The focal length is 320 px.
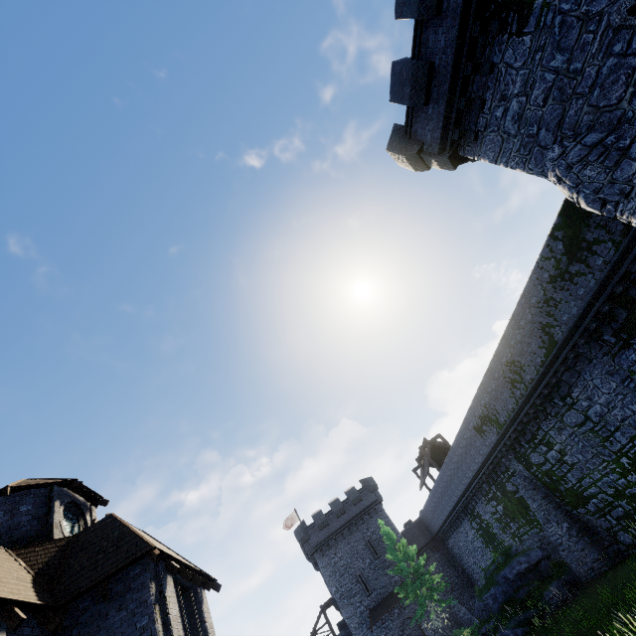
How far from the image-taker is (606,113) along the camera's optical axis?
338 inches

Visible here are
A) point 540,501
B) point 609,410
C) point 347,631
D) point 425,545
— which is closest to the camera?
point 609,410

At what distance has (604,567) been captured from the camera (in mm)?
17484

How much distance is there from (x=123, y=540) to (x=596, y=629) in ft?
62.8

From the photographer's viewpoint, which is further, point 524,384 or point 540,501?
point 540,501

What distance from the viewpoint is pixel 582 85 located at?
877 cm

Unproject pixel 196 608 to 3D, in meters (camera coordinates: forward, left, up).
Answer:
(13.40, 5.13, -12.25)

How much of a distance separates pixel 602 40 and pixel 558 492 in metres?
22.6

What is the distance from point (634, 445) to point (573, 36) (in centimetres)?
1659

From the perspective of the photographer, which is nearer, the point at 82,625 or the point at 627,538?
the point at 82,625

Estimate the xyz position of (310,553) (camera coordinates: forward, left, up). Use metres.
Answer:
(37.31, 0.87, -27.58)

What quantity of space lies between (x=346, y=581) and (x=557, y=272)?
3861 cm

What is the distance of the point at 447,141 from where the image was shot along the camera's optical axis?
12602mm

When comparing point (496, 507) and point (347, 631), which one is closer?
point (496, 507)

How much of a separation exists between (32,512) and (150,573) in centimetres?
683

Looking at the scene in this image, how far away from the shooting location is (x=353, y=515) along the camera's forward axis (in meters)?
39.5

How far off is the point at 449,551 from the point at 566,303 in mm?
37829

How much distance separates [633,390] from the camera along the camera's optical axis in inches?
538

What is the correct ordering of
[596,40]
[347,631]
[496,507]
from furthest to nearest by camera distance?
1. [347,631]
2. [496,507]
3. [596,40]

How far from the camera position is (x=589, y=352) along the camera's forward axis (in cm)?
1460

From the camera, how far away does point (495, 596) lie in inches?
838

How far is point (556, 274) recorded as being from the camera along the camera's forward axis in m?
14.0

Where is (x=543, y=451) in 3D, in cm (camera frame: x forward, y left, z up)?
(1941, -1374, -816)
